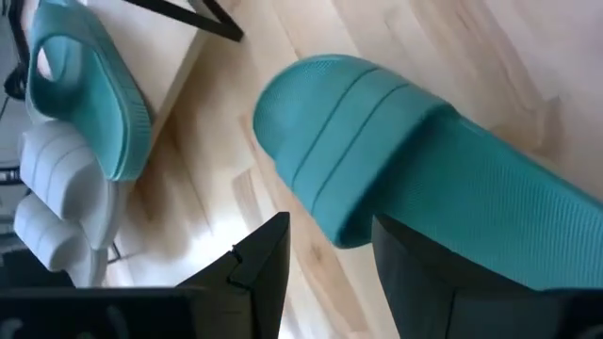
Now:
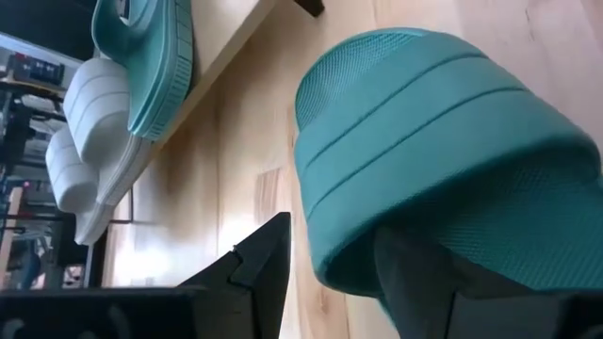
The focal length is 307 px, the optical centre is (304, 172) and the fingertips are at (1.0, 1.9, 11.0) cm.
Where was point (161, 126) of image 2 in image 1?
[138, 166]
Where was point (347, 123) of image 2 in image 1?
[310, 140]
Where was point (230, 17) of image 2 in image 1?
[167, 61]
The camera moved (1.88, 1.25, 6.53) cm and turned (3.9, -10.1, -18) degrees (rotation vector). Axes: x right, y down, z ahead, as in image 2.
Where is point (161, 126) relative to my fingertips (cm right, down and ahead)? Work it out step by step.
Match in image 1: (138, 166)
Lens distortion: small
With the camera's turn undone = (138, 166) rotated by (-3.9, 10.1, 18) degrees = (208, 147)
Disparity in x = 208 − 161 = 47 px
Pixels from centre = 208 − 304 = -96 px
Depth = (focal length × move right − pixels from centre × move ahead) ÷ disparity = (307 × 1.88 − (-96) × 6.53) ÷ 47 = (577.16 − (-626.88)) ÷ 47 = 1204.04 ÷ 47 = 25.6 cm
Right of the camera = (x − centre x) × depth ÷ focal length = (161 − 304) × 25.6 ÷ 307 = -11.9 cm
Down from the camera = (y − centre y) × depth ÷ focal length = (126 − 172) × 25.6 ÷ 307 = -3.8 cm
From the fingertips = (right, down, depth) − fingertips = (-11.9, -3.8, 25.6) − (1.0, 1.9, 11.0) = (-12.9, -5.7, 14.6) cm
Is that point where the fingertips would close? no
